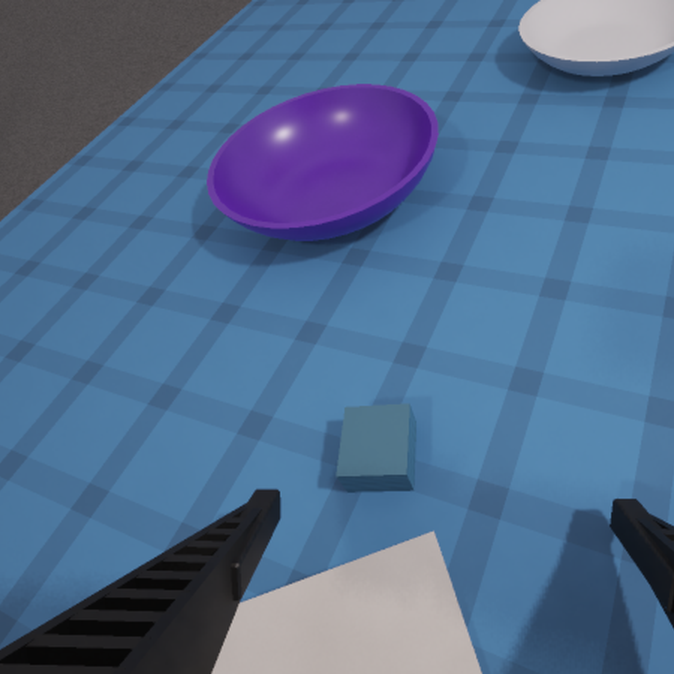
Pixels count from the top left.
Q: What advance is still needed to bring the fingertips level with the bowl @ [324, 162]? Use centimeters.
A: Approx. 15.4 centimeters.
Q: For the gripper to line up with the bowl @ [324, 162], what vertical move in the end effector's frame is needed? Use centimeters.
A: Up: 10.6 centimeters.
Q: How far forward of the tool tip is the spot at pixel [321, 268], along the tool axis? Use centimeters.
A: Approx. 10.2 centimeters.
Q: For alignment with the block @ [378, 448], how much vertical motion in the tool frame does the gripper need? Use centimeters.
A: Up: 0.8 centimeters.
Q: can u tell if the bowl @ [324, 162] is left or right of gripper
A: Left.
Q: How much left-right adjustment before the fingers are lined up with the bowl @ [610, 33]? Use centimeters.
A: Right: 10.0 centimeters.
